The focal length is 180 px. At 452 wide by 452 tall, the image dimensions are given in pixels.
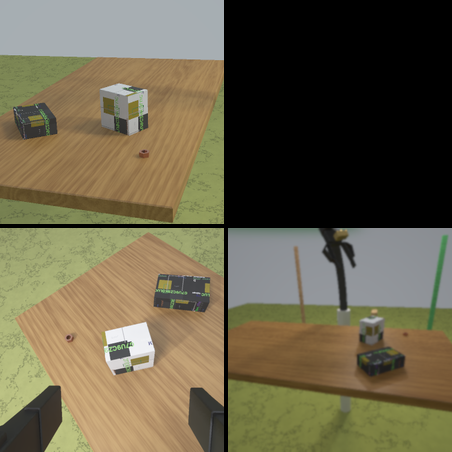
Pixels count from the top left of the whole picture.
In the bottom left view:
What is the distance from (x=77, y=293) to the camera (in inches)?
21.67

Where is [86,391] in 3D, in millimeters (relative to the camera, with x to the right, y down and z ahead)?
(-56, 116, 410)

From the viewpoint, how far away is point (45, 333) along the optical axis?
1.648 ft

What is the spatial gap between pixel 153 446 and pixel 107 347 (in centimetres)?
20.7

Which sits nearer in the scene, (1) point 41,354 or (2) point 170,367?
(2) point 170,367

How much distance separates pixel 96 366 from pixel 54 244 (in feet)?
6.96

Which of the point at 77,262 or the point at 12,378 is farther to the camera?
the point at 77,262

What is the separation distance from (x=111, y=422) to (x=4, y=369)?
1.38 m

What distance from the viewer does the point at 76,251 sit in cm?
197.8

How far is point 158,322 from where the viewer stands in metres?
0.46

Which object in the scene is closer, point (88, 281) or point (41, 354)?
point (41, 354)

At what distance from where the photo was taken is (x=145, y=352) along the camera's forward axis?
0.33m

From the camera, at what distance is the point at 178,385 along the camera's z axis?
0.38 m

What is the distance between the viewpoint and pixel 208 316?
444mm

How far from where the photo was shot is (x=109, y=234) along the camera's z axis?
202.5 cm

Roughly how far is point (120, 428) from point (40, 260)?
2096 millimetres

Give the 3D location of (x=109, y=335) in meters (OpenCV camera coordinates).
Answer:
(-0.006, -0.008, 0.357)
